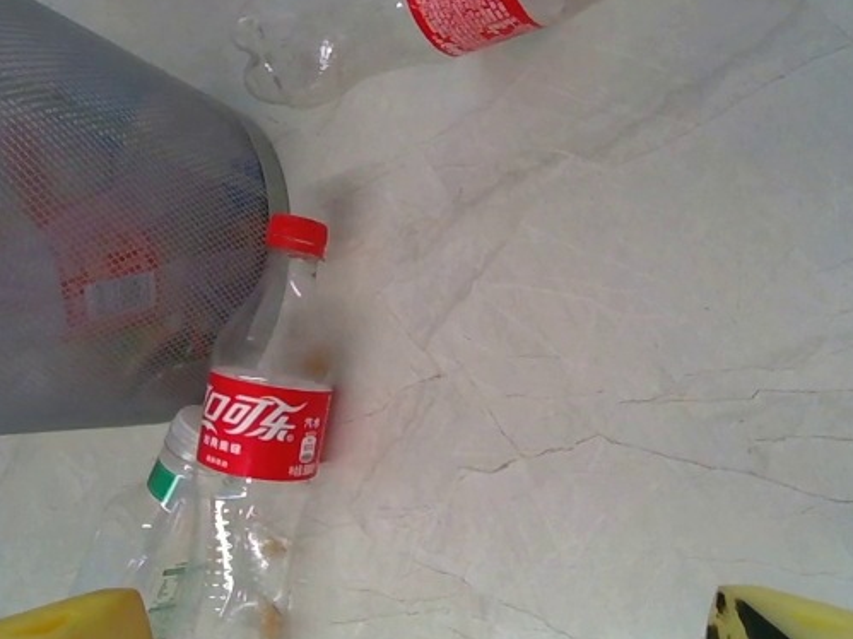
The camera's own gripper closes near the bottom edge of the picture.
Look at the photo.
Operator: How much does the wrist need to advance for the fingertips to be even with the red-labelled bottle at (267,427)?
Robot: 20.3 cm.
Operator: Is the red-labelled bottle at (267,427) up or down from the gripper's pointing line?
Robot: Down.
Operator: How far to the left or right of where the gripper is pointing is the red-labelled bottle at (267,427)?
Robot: 7.2 cm to the left.
